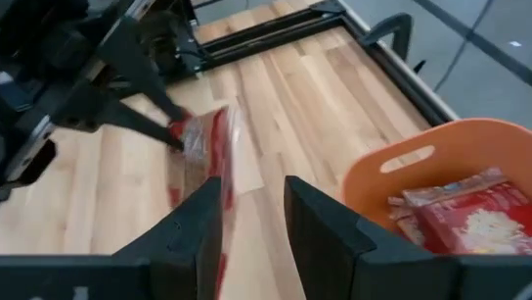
Q1. lateral delta fingertips to the basket @ x=477, y=144
I need it in mm. Positive means left.
A1. -244

Q2. Estimate how much forward motion is left before the fingertips draw level with the basket @ x=477, y=144. I need it in mm.
A2. 198

